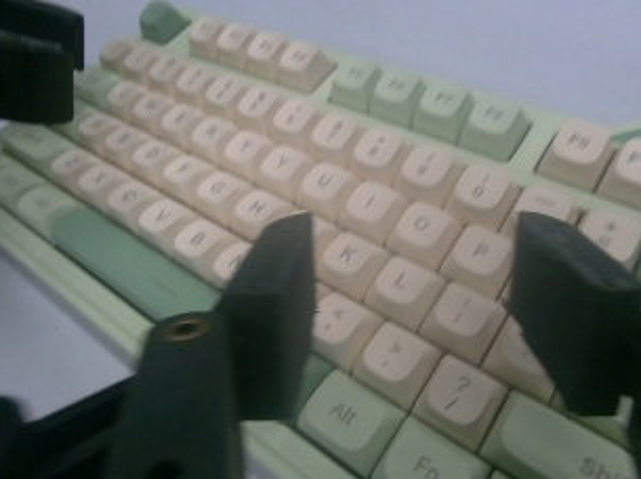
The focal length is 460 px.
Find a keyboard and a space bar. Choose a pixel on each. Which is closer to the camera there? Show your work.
Keyboard: pixel (242, 127), depth: about 17.7 cm
Space bar: pixel (141, 276), depth: about 14.3 cm
Comparison: 14.3 < 17.7
Answer: space bar
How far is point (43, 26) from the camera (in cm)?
17.6
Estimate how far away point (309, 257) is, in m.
0.096
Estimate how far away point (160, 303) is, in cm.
13.6
